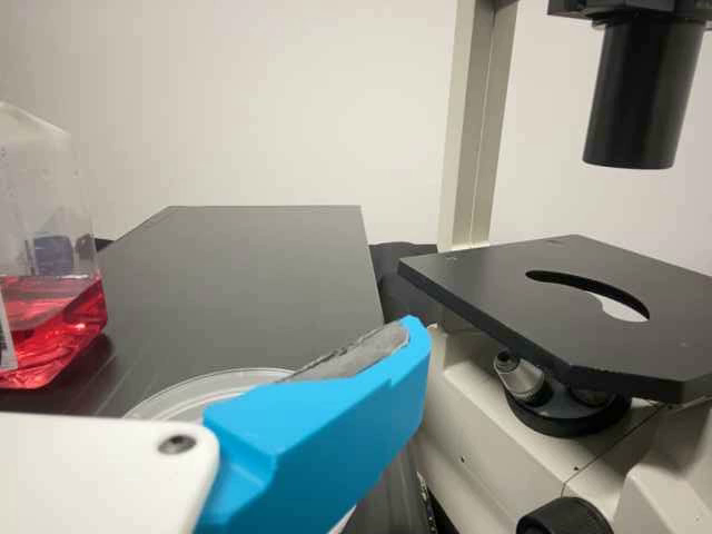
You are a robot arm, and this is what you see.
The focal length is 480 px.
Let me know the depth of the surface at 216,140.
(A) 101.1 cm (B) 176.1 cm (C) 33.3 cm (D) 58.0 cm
(A) 101.1 cm
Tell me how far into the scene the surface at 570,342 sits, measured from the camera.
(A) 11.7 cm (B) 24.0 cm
(B) 24.0 cm
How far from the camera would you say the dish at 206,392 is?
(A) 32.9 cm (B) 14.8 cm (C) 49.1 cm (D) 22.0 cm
(D) 22.0 cm
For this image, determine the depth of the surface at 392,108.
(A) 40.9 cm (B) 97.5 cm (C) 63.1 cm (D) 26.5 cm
(B) 97.5 cm
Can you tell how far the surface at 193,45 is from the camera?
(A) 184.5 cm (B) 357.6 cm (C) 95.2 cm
(C) 95.2 cm
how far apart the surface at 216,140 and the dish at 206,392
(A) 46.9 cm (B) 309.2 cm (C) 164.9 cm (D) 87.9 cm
(D) 87.9 cm
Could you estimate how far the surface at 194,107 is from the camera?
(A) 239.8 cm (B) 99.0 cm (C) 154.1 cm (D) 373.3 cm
(B) 99.0 cm
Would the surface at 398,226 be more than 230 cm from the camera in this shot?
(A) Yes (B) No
(B) No
